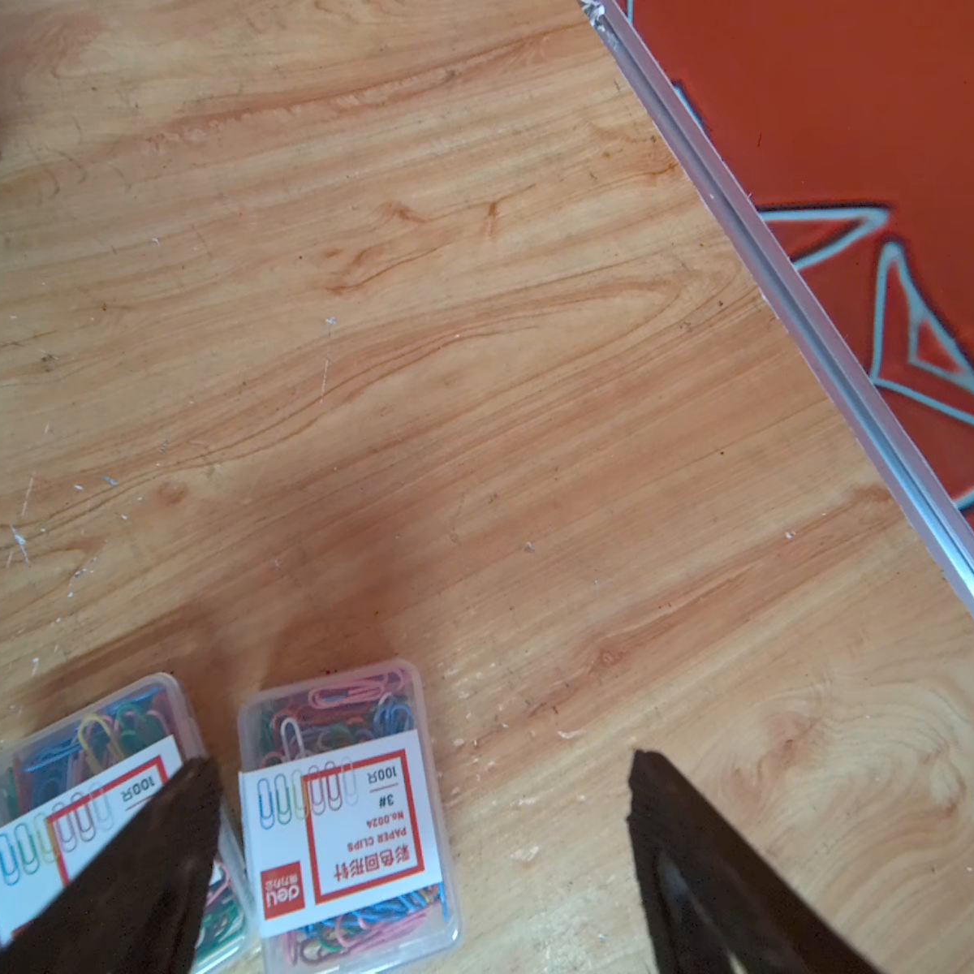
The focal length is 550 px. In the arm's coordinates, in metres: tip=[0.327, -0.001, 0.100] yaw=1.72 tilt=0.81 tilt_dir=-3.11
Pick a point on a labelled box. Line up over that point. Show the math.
Labelled box: at (347, 810)
Going straight down, the gripper lands at: (405, 748)
Gap right in the picture: about -0.015 m
Gap up in the picture: about -0.014 m
Picture right, in the arm's axes = (cos(yaw), sin(yaw)) = (cos(1.72), sin(1.72)) = (-0.149, 0.989)
Picture up, in the arm's axes = (-sin(yaw), cos(yaw)) = (-0.989, -0.149)
Move = gap right * picture right + gap up * picture up = -0.015 * (-0.149, 0.989) + (-0.014) * (-0.989, -0.149) = (0.016, -0.013) m
Goal = tip + move = (0.327, -0.001) + (0.016, -0.013) = (0.343, -0.014) m
Distance to move = sqrt(0.016^2 + (-0.013)^2) = 0.021 m
Lined up to begin with (within 0.02 m)? 0.021 >= 0.02, so no
